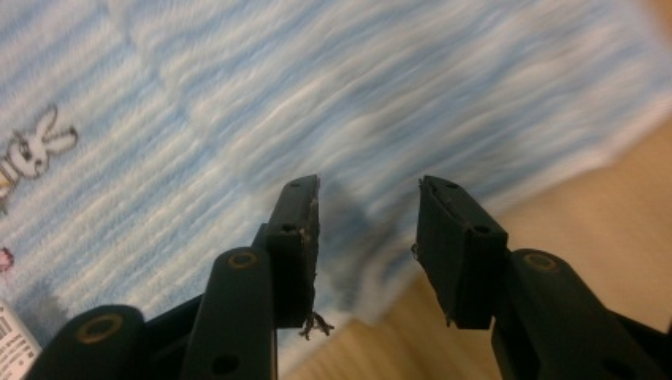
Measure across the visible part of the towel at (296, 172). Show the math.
Real size ≈ 20.8 cm
Endpoints: (46, 172), (582, 172)
Apparent size = 582 - 46 = 536 px
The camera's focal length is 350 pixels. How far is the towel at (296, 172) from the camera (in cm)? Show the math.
Depth = focal length × real size / apparent size = 350 × 20.8 / 536 = 13.6 cm
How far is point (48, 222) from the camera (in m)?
0.133
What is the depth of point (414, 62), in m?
0.135
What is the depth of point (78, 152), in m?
0.134
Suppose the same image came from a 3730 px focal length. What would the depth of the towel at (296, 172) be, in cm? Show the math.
Depth = focal length × real size / apparent size = 3730 × 20.8 / 536 = 144.7 cm
